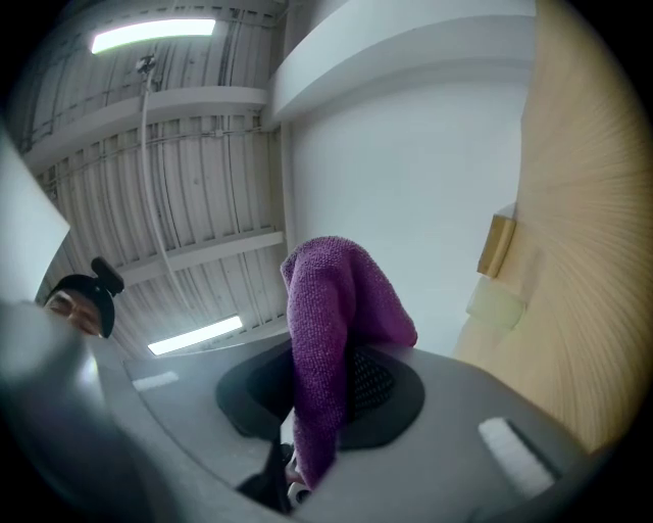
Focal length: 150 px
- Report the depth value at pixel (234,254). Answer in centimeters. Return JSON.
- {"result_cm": 158}
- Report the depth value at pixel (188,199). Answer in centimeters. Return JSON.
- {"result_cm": 124}
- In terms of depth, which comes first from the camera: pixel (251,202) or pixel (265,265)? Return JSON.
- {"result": "pixel (251,202)"}
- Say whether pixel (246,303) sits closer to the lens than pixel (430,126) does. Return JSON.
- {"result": false}
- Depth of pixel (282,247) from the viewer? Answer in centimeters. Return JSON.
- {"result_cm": 196}
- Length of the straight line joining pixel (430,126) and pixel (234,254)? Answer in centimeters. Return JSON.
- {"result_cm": 191}
